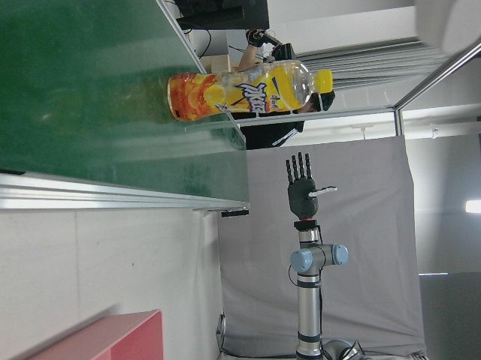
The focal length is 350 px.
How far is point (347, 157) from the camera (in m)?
1.665
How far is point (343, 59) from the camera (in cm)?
272.7
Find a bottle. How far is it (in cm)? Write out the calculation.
Position in the image: (278, 85)
Edges: (247, 69), (253, 111)
Size in pixels = √((253 − 247)² + (111 − 69)²) = 42 px
Actual size ≈ 5.6 cm
Depth = focal length × actual size / size in pixels = 350 × 5.6 / 42 = 46.7 cm
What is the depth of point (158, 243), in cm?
92.9
